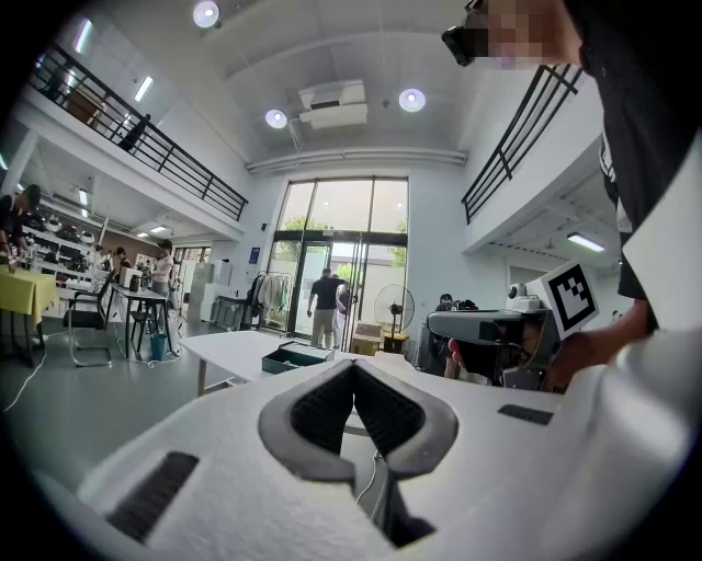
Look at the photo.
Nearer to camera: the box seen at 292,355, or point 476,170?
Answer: The box seen at 292,355.
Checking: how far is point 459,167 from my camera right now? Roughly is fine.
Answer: About 12 feet.
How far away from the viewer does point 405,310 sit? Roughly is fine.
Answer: About 9 feet.
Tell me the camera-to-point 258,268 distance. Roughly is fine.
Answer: About 13 feet.
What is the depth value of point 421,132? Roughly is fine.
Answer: About 11 feet.
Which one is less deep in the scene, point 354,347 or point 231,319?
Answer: Point 354,347.
